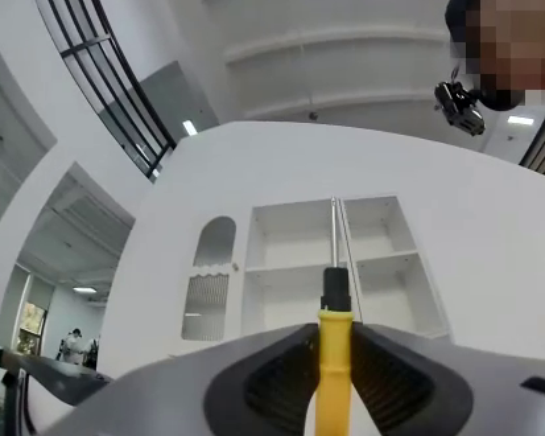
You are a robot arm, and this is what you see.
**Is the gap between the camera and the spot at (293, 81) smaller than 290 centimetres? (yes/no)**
no

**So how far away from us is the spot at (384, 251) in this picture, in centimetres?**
87.3 centimetres

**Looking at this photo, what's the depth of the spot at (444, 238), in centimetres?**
78.9 centimetres

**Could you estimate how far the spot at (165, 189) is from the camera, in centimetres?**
192.1 centimetres

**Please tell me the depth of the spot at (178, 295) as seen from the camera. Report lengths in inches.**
30.1 inches

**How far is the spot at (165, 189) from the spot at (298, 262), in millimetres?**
1576 millimetres

